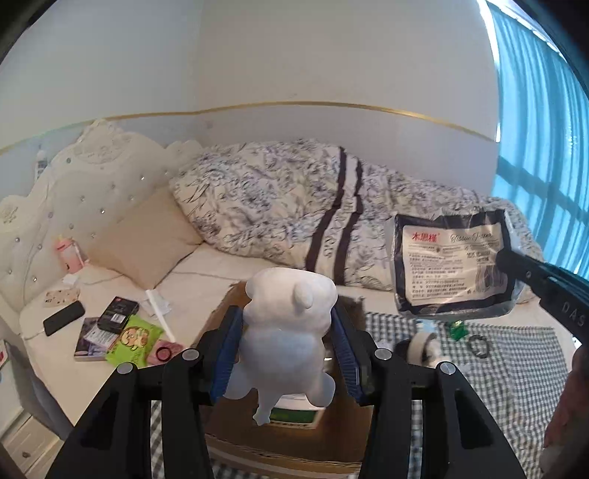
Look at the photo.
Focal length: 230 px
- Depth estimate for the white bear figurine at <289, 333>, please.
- 0.092 m
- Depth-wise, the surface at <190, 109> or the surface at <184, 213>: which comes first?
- The surface at <184, 213>
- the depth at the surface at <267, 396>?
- 0.088 m
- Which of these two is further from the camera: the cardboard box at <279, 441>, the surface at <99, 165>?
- The surface at <99, 165>
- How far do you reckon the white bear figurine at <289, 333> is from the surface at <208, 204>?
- 0.748 m
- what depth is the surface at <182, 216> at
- 0.785 m
